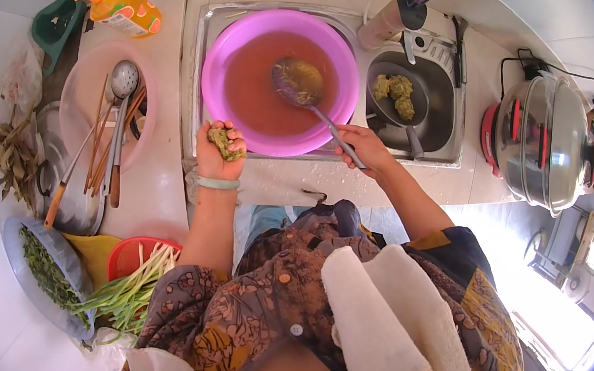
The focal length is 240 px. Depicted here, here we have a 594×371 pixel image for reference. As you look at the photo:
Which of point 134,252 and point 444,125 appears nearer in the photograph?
point 134,252

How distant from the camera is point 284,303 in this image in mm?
210

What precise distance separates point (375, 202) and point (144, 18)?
69.4cm

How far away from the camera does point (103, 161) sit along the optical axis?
1.209ft

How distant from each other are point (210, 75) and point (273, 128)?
0.21 metres

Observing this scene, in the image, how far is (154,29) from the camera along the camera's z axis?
1.190 ft

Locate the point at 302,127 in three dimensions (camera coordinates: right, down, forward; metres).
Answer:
(0.015, -0.158, 0.638)

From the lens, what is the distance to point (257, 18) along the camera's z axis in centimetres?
43.9

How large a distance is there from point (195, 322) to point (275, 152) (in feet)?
1.22

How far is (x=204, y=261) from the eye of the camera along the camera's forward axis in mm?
325

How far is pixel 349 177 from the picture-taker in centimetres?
55.2

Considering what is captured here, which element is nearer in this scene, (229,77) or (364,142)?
(364,142)

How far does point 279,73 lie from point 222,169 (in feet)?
0.96

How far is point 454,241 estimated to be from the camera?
0.29m

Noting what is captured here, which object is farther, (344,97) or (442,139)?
(442,139)

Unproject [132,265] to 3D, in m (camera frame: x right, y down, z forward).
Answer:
(-0.456, 0.234, 0.522)

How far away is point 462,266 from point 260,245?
31.7cm

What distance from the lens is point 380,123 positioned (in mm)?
646

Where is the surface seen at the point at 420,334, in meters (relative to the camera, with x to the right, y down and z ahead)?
(0.098, 0.115, 0.138)

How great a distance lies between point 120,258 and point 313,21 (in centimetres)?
79.7

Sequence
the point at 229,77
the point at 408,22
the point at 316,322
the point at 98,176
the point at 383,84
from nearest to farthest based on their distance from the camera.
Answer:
the point at 316,322, the point at 408,22, the point at 98,176, the point at 229,77, the point at 383,84

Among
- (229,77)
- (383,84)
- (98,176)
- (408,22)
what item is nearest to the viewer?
(408,22)

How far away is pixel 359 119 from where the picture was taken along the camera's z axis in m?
0.52
